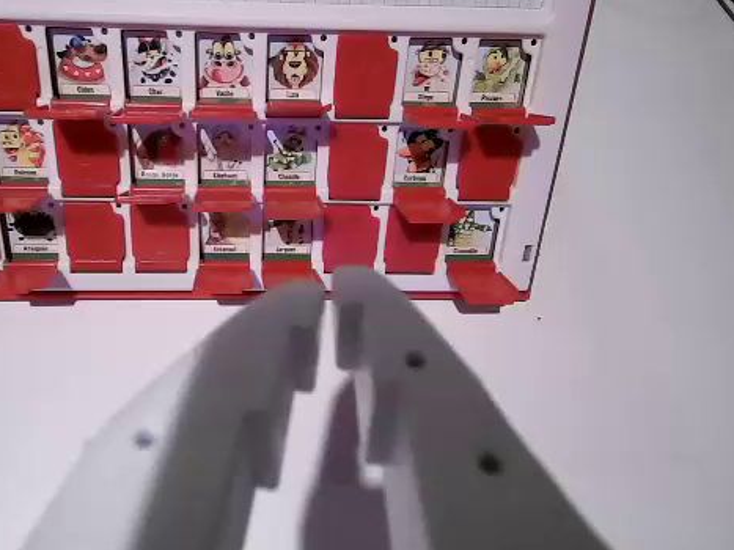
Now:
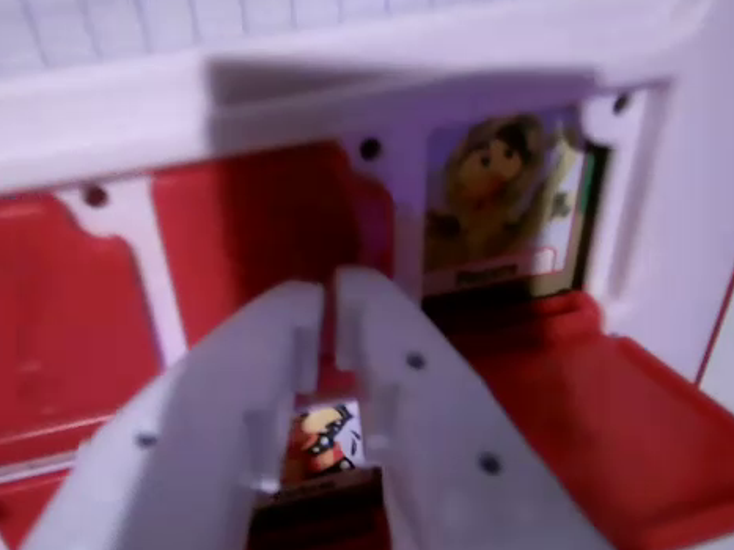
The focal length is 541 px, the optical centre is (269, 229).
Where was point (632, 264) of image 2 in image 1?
[534, 94]
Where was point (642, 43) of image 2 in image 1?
[537, 24]
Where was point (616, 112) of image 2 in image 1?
[532, 44]
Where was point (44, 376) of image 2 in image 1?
[364, 89]
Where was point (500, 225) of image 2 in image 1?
[497, 80]
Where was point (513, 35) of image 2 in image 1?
[504, 17]
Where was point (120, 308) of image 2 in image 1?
[389, 73]
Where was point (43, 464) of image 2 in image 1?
[352, 120]
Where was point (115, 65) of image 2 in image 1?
[410, 7]
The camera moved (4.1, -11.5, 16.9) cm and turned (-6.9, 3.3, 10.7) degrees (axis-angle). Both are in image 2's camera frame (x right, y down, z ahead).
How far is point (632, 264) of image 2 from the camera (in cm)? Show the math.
Same point in image 1: (534, 94)
Lens distortion: small
With the camera's turn undone = (534, 94) rotated by (6.9, -3.3, -10.7) degrees = (471, -19)
Parallax in y = -19 - 264 = -283 px
Pixels from centre = -19 - 229 = -248 px
Depth = (focal length · move down - pixels from centre · move ahead) / parallax = (541 · (-11.5) - (-248) · 16.9) / (-283) = (-6221.5 - (-4191.2)) / (-283) = -2030.3 / (-283) = 7.2 cm
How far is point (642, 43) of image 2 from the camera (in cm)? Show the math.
Same point in image 1: (537, 24)
Lens distortion: small
With the camera's turn undone = (537, 24) rotated by (6.9, -3.3, -10.7) degrees = (464, -94)
Parallax in x = 464 - 642 = -178 px
Pixels from centre = 464 - 269 = 195 px
Depth = (focal length · move right - pixels from centre · move ahead) / parallax = (541 · 4.1 - 195 · 16.9) / (-178) = (2218.1 - 3295.5) / (-178) = -1077.4 / (-178) = 6.1 cm
